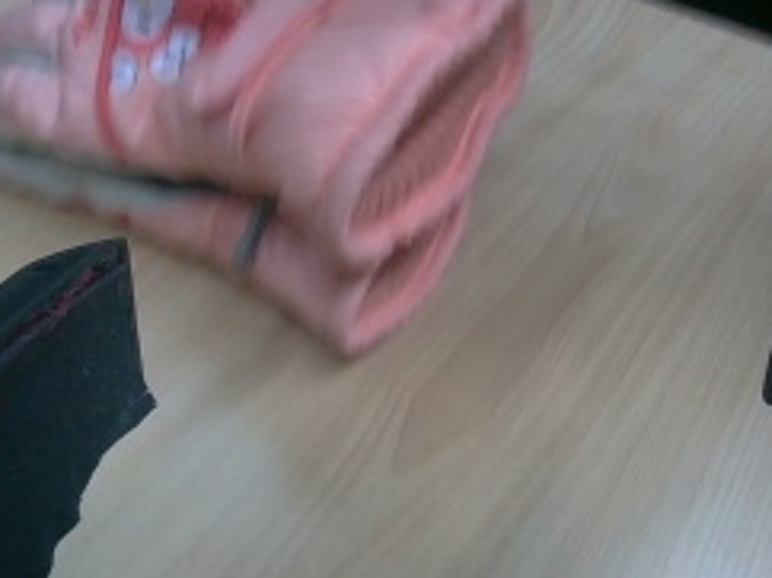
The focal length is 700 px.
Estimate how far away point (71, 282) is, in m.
0.081
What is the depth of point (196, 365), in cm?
21.6
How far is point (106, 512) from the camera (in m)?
0.181
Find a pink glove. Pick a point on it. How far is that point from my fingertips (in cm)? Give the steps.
Where the fingertips would meet: at (448, 295), depth ≈ 11.4 cm
Pink glove: at (311, 87), depth ≈ 18.4 cm
Ahead = object depth - fingertip depth = 18.4 - 11.4 = 7.0 cm
Right of the fingertips ≈ -3.0 cm
Down from the fingertips ≈ -5.0 cm
Total distance = √(ahead² + right² + down²) = √(7.0² + (-3.0)² + (-5.0)²) = 9.1 cm
